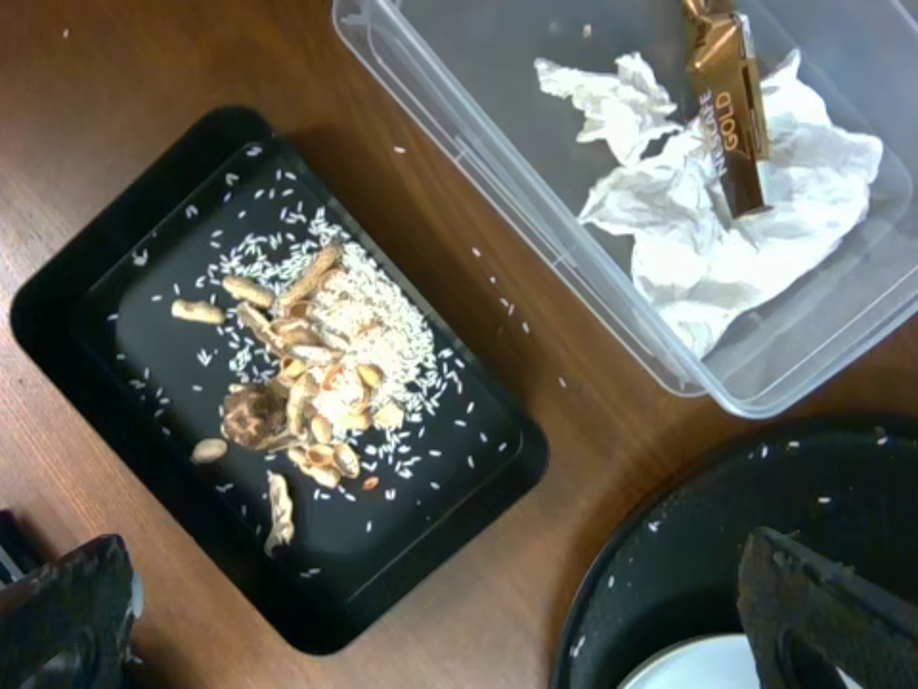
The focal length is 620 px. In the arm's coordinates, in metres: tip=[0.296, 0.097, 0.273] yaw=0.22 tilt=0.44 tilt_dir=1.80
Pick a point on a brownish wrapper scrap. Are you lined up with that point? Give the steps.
Brownish wrapper scrap: at (721, 64)
Where the gripper would land: (442, 393)
Gap right in the image ≈ 0.149 m
Gap up in the image ≈ 0.183 m
Image right, in the arm's axes = (cos(yaw), sin(yaw)) = (cos(0.22), sin(0.22)) = (0.976, 0.218)
Image up, in the arm's axes = (-sin(yaw), cos(yaw)) = (-0.218, 0.976)
Move = gap right · image right + gap up · image up = 0.149 · (0.976, 0.218) + 0.183 · (-0.218, 0.976) = (0.106, 0.211) m
Goal = tip + move = (0.296, 0.097) + (0.106, 0.211) = (0.402, 0.308) m
Length of the move = √(0.106² + 0.211²) = 0.236 m
Lined up (within 0.02 m)? 0.236 ≥ 0.02, so no
